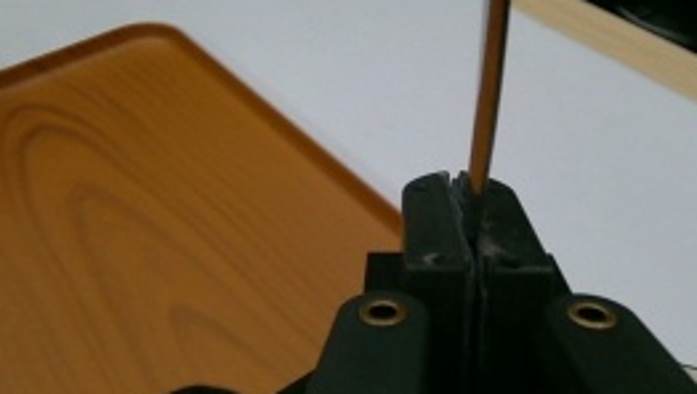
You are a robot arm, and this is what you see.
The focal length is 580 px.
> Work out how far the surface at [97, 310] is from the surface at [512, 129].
26.1 cm
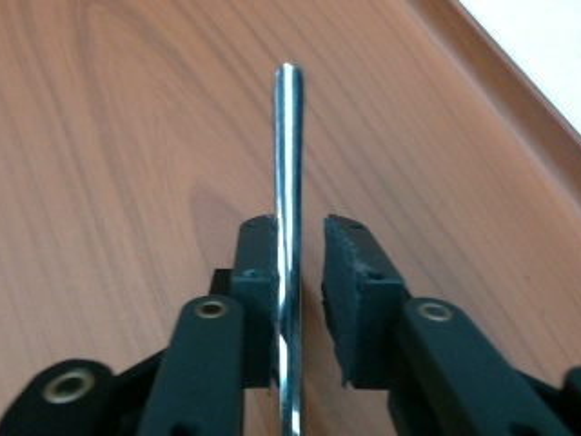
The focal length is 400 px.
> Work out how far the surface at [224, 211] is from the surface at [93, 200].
4.5 cm
